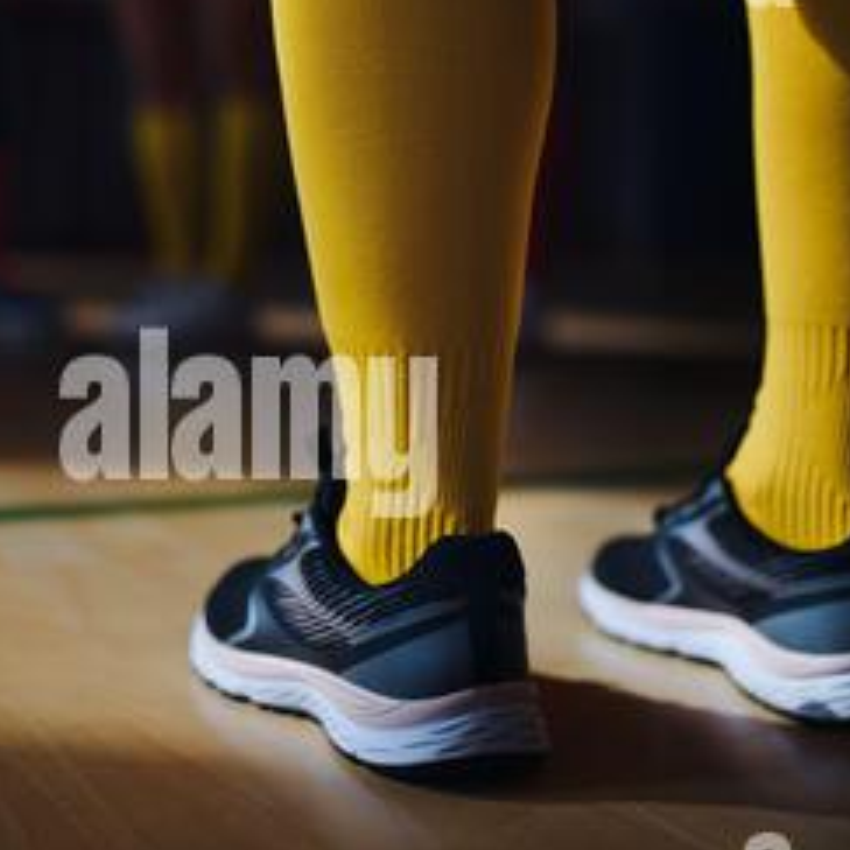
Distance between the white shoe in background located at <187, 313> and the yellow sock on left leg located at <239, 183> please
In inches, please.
7.9 in
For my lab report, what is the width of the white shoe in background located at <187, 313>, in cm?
8.7 cm
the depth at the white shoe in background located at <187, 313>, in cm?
324.6 cm
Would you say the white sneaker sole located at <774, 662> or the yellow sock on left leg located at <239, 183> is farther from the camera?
the yellow sock on left leg
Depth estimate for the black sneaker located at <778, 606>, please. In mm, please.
1804 mm
